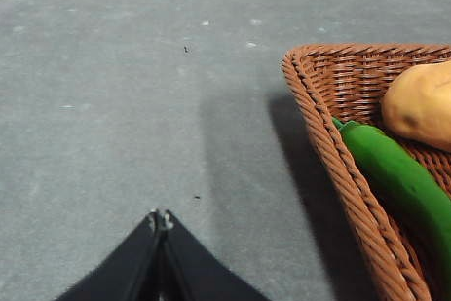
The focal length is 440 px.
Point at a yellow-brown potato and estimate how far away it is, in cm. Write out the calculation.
Position in the image: (424, 100)
Edge pixels: (423, 64), (423, 141)
Size in pixels = 141 - 64 = 77 px
True size: about 5.5 cm
Depth = focal length * true size / size in pixels = 440 * 5.5 / 77 = 31.4 cm
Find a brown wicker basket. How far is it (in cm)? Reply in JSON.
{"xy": [340, 81], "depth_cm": 35.8}
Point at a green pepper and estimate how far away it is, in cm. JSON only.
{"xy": [398, 179], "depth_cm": 26.0}
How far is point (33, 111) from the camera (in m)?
0.392
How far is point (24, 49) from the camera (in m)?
0.500
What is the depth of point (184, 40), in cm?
51.8
